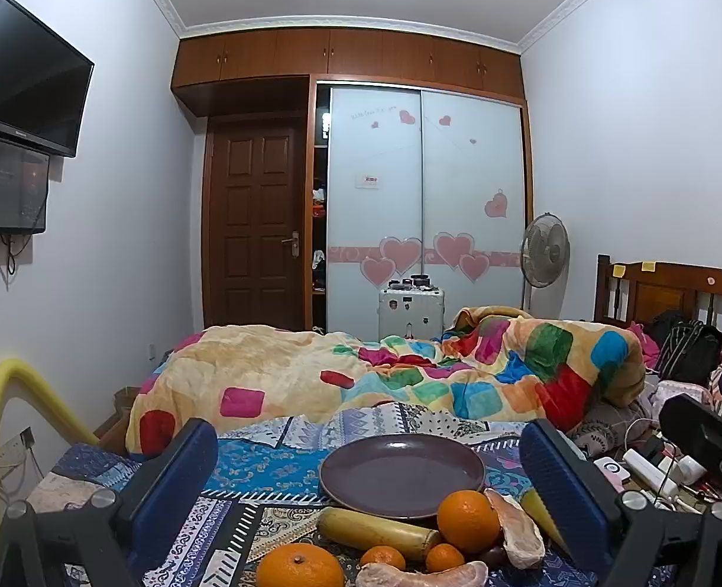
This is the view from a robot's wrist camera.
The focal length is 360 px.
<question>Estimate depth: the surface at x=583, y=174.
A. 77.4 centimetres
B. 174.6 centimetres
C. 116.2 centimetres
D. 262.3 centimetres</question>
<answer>B</answer>
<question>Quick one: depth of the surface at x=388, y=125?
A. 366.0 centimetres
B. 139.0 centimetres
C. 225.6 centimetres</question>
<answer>C</answer>
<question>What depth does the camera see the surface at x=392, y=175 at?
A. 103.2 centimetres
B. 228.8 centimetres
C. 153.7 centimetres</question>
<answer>B</answer>
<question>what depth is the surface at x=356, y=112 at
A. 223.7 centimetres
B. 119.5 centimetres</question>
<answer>A</answer>
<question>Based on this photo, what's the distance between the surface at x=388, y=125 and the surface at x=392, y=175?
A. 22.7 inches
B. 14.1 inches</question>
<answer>B</answer>
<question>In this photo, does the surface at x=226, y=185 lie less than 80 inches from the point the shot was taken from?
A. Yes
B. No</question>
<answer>B</answer>
